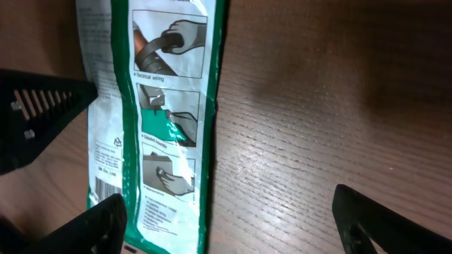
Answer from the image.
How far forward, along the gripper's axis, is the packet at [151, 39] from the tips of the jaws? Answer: Still 97 millimetres.
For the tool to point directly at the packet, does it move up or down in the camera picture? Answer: Nudge it up.
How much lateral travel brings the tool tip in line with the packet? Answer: Roughly 51 millimetres left.
